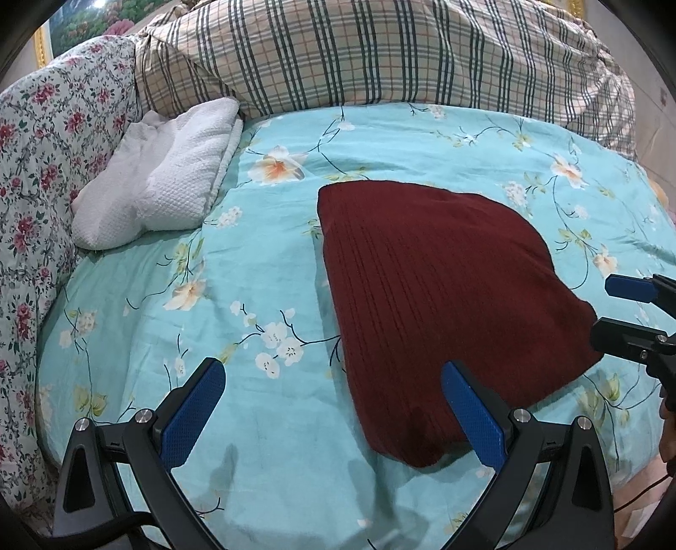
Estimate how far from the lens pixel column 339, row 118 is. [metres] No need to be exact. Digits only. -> 0.43
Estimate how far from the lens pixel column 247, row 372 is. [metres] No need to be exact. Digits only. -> 0.21
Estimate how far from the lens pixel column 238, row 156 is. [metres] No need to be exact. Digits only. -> 0.42
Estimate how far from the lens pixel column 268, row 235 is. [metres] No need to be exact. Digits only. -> 0.31
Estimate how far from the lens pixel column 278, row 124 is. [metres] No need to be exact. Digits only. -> 0.44
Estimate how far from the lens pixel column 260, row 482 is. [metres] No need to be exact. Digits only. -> 0.15
